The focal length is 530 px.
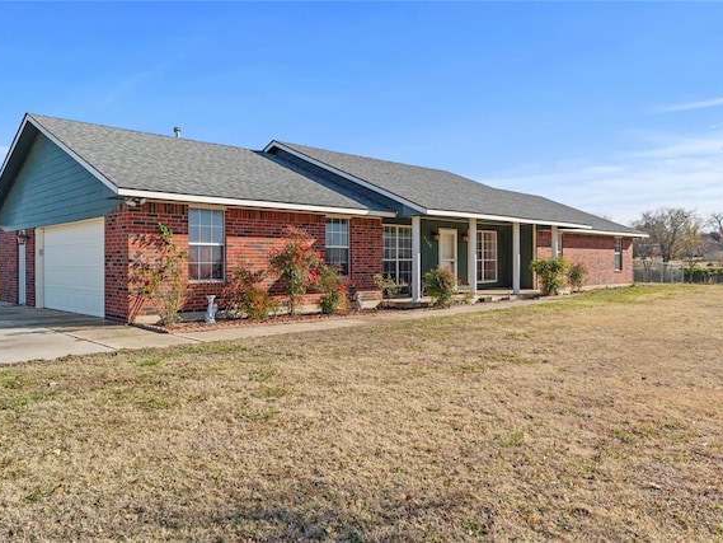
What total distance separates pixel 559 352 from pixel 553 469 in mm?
4927

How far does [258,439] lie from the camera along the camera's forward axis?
4.37 m

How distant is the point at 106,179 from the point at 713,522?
35.9 feet

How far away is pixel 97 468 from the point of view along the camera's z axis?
3.73 metres

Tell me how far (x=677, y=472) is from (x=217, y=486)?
3.22 meters

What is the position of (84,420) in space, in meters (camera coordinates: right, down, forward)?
(-2.50, 1.34, 4.74)

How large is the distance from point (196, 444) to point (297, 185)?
11856 mm

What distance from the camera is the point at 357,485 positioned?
11.6 ft

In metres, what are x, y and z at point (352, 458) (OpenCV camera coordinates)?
(-0.07, 1.41, 4.01)

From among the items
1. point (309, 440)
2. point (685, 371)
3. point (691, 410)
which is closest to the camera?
point (309, 440)

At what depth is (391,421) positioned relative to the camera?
4898 millimetres

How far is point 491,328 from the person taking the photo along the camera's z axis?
1123 cm

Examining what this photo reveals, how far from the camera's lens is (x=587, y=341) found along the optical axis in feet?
31.8

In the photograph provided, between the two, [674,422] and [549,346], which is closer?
[674,422]

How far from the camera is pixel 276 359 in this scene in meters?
7.62

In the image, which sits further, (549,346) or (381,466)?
(549,346)

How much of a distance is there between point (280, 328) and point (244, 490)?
25.4 feet

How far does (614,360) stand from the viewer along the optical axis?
310 inches

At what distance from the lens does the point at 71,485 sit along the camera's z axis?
3465 millimetres

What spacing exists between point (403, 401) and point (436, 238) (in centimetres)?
1399

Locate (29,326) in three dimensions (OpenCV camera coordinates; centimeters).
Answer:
(-711, 117, 1123)

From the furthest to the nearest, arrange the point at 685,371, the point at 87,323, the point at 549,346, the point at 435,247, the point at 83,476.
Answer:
1. the point at 435,247
2. the point at 87,323
3. the point at 549,346
4. the point at 685,371
5. the point at 83,476
